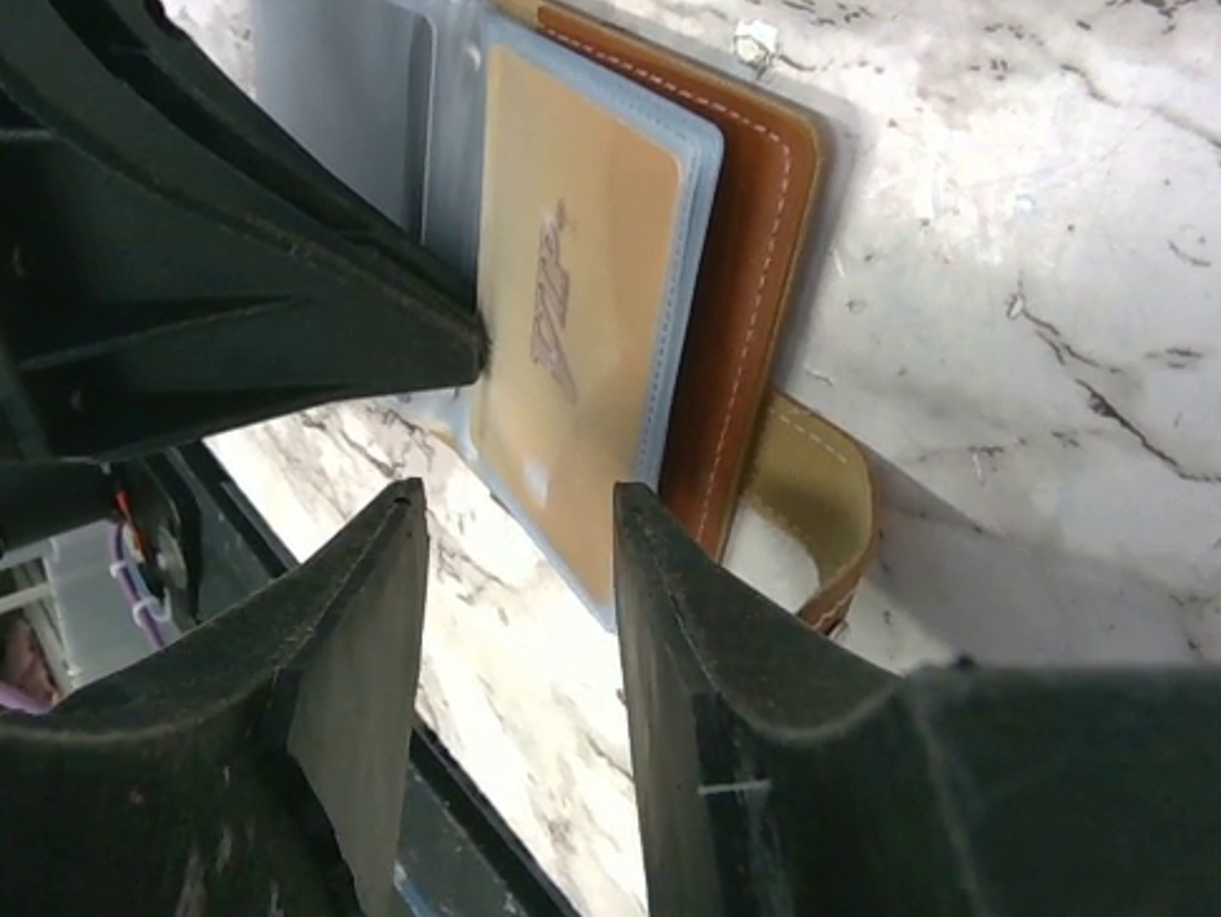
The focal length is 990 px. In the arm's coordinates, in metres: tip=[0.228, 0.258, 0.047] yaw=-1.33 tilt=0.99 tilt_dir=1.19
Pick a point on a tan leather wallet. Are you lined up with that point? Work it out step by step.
Tan leather wallet: pixel (744, 443)
Spot straight below the gripper: (623, 462)
Error right in the picture ≈ 0.018 m
Error up in the picture ≈ 0.007 m
Picture right, in the arm's axes = (cos(yaw), sin(yaw)) = (cos(-1.33), sin(-1.33)) = (0.238, -0.971)
Picture up, in the arm's axes = (-sin(yaw), cos(yaw)) = (0.971, 0.238)
Move = error right * picture right + error up * picture up = 0.018 * (0.238, -0.971) + 0.007 * (0.971, 0.238) = (0.011, -0.016) m
New position = tip + move = (0.228, 0.258) + (0.011, -0.016) = (0.239, 0.242) m
Distance to move = sqrt(0.011^2 + (-0.016)^2) = 0.019 m
Lined up (within 0.02 m)? 0.019 < 0.02, so yes
